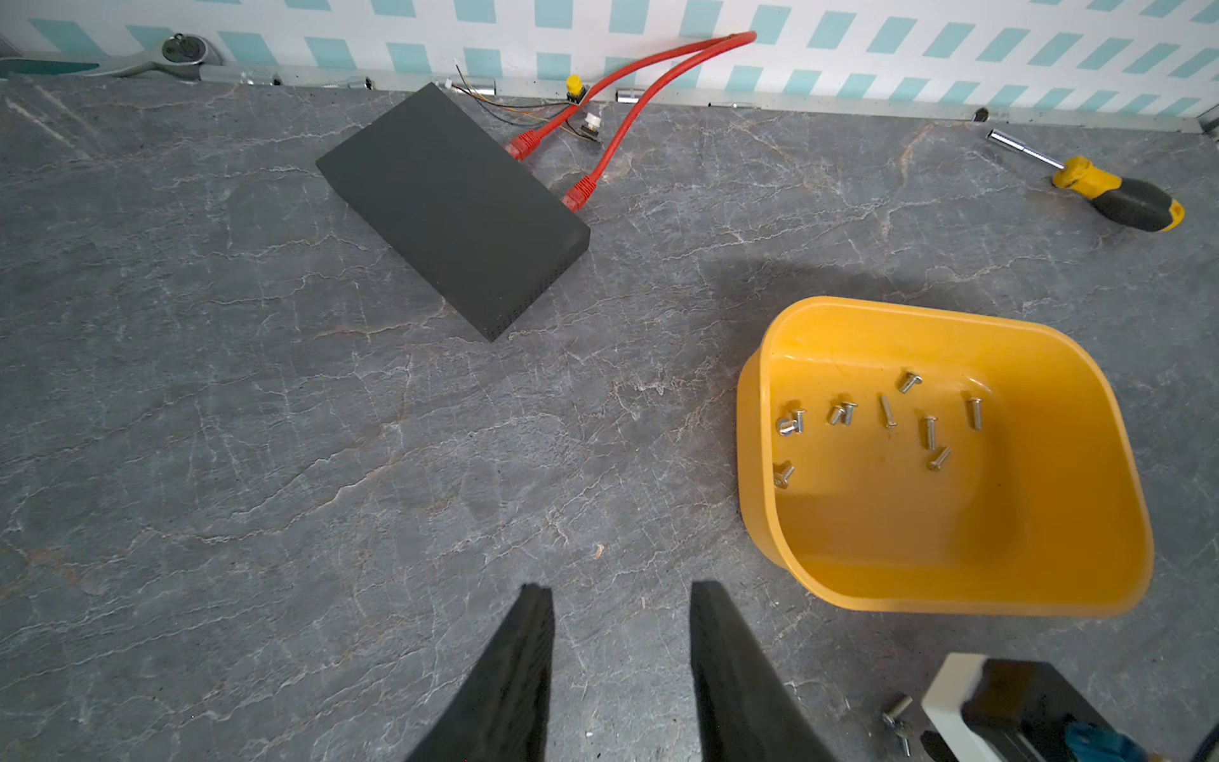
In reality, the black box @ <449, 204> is 10.1 centimeters wide.
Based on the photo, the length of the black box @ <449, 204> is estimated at 16.1 centimeters.
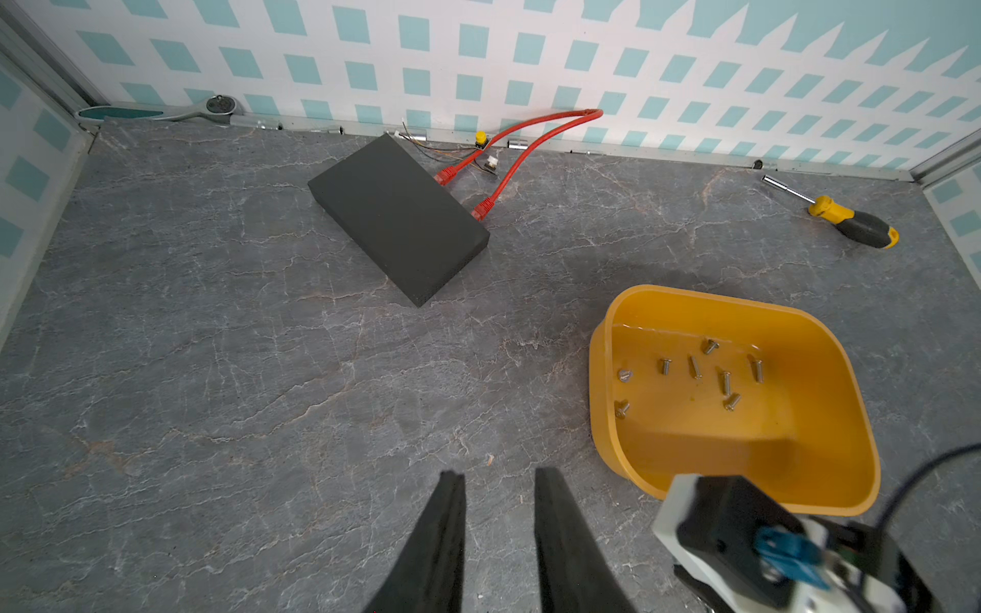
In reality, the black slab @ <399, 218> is 10.1 centimeters wide.
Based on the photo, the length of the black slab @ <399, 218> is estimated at 16.1 centimeters.
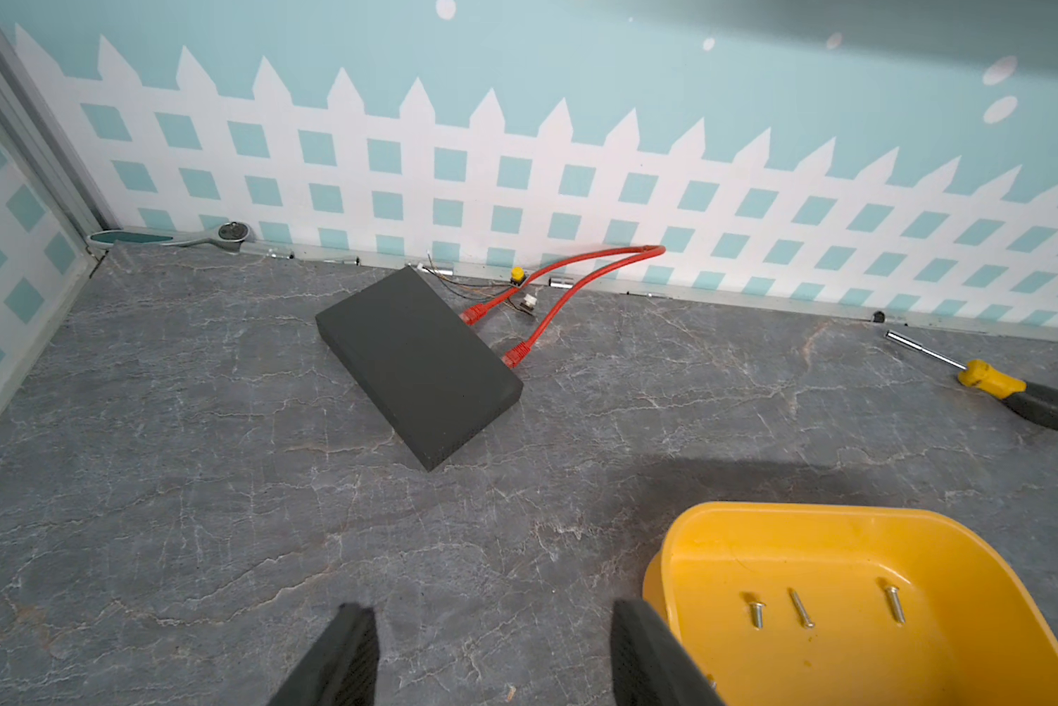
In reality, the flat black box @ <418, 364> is 10.1 centimeters wide.
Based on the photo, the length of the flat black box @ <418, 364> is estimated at 16.1 centimeters.
